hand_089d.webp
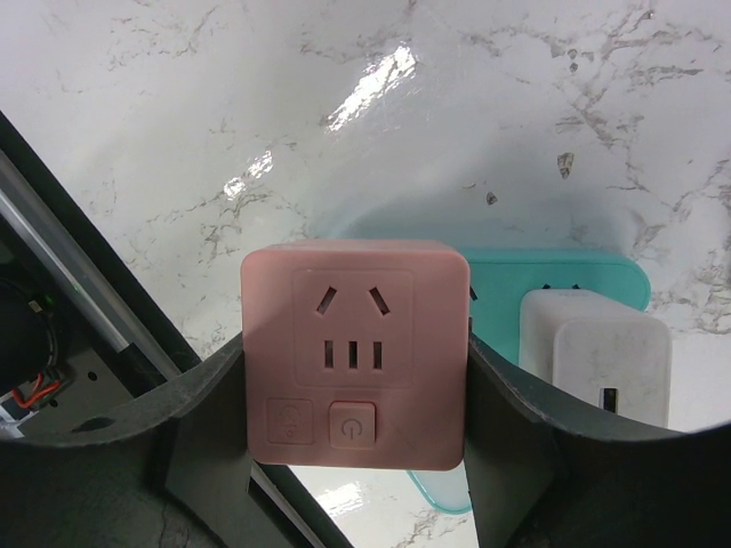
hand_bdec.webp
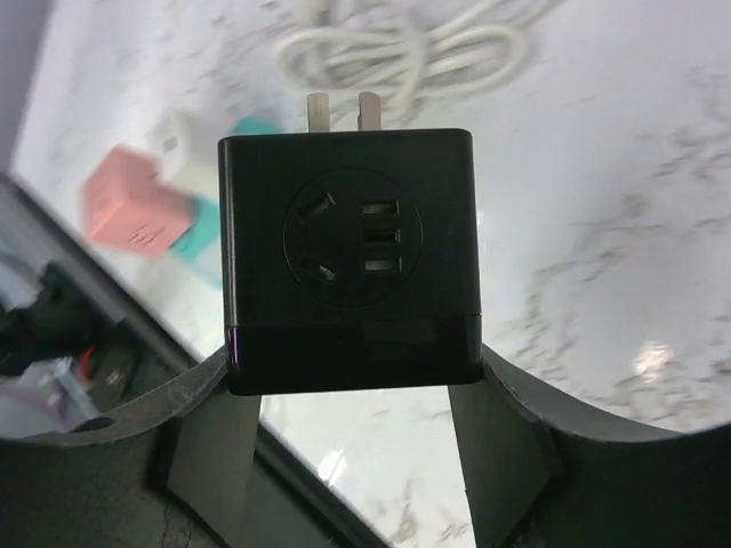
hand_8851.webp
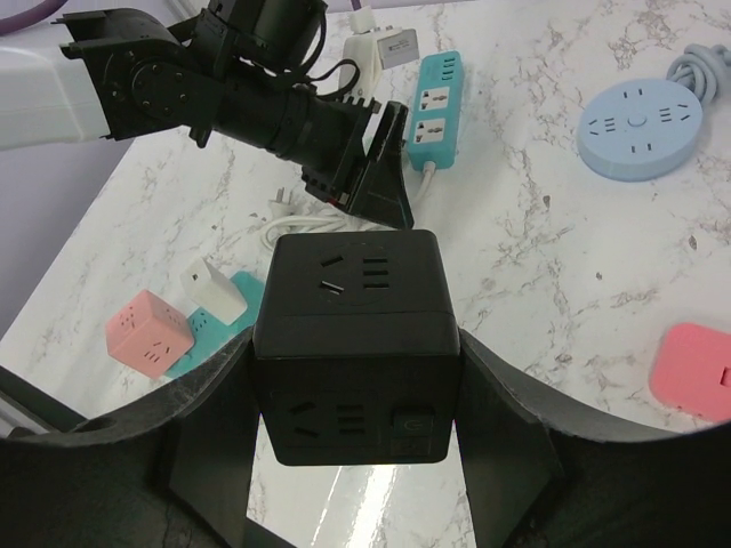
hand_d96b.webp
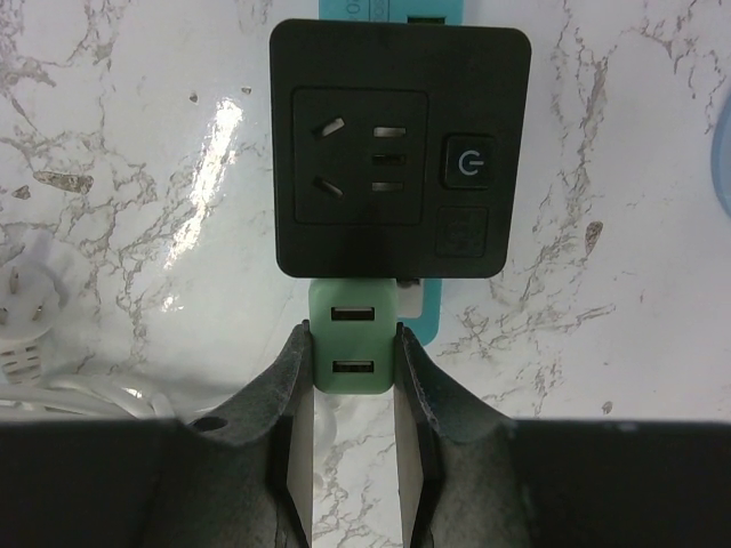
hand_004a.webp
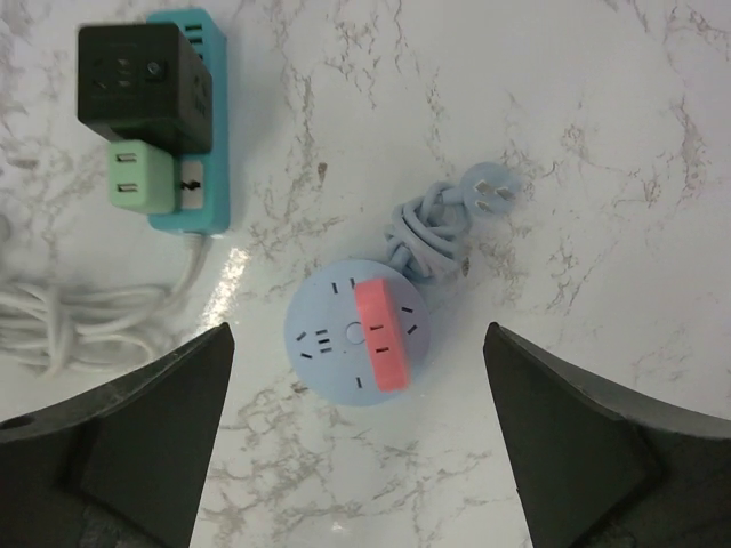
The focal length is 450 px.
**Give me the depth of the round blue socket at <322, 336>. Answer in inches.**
11.9 in or so.

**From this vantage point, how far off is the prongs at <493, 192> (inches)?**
It's about 12.0 in away.

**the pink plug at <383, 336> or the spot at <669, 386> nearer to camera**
The nearer one is the pink plug at <383, 336>.

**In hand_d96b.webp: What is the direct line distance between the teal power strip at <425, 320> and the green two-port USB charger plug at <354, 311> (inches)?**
Estimated: 2.3 in.

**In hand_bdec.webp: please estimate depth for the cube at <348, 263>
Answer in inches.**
Roughly 4.0 in.

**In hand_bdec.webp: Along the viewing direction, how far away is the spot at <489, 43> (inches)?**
10.6 in or so.

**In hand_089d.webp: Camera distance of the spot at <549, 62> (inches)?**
About 7.1 in from the camera.

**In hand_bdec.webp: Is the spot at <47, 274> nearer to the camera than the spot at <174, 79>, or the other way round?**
That would be the spot at <174, 79>.

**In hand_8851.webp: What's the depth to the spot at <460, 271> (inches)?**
Looks like 17.6 in.

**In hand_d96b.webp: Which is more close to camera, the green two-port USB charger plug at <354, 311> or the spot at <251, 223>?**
It looks like the green two-port USB charger plug at <354, 311> is nearer.

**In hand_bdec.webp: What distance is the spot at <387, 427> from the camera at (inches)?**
Roughly 12.8 in.

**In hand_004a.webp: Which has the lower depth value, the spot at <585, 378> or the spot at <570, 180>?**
The spot at <585, 378>, it seems.

